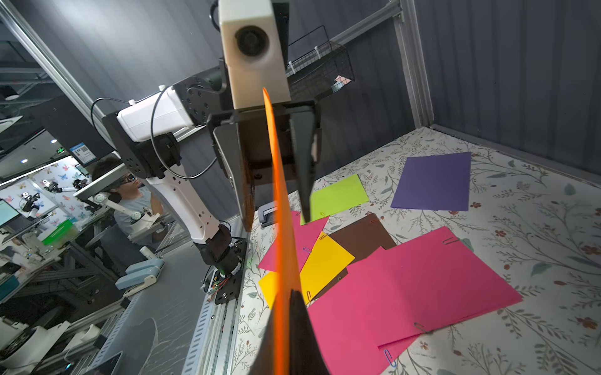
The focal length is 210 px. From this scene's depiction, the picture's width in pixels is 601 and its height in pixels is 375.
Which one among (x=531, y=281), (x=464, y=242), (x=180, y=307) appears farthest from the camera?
(x=180, y=307)

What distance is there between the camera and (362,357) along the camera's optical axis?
31.9 centimetres

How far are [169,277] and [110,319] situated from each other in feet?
0.749

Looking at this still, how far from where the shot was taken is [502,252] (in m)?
0.339

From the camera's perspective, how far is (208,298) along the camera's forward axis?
577mm

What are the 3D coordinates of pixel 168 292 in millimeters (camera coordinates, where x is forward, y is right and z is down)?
(702, -409, 337)

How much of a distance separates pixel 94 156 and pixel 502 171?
1289 mm

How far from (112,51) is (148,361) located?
815 mm

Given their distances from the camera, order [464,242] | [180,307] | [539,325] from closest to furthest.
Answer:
[539,325] → [464,242] → [180,307]

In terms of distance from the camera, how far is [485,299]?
30.3cm

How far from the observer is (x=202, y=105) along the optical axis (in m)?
0.297

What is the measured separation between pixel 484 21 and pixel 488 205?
0.370m

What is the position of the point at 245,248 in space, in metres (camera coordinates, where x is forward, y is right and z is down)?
(0.686, -0.149, 0.195)

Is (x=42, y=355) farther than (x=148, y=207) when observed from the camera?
No

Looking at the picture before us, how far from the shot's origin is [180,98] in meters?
0.317

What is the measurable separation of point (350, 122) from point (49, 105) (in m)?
1.065

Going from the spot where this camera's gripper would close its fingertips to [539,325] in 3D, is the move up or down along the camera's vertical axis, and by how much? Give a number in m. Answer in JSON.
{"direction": "down", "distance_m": 0.113}

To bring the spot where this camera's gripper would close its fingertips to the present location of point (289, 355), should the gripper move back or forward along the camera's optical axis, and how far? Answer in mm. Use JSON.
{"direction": "back", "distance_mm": 32}

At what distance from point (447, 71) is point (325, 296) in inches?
26.06

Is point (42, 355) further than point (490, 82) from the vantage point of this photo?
Yes

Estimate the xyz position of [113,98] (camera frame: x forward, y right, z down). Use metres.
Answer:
(0.676, -0.571, -0.256)

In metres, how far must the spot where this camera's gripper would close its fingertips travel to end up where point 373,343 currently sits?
0.318

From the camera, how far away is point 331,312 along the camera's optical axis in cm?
39.1

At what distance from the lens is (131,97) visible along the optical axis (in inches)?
27.35

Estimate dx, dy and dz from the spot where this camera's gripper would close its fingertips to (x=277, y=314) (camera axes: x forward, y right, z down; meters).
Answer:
(-0.021, -0.006, -0.008)

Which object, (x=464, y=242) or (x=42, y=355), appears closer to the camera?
(x=464, y=242)

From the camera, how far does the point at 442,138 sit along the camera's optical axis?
0.642 m
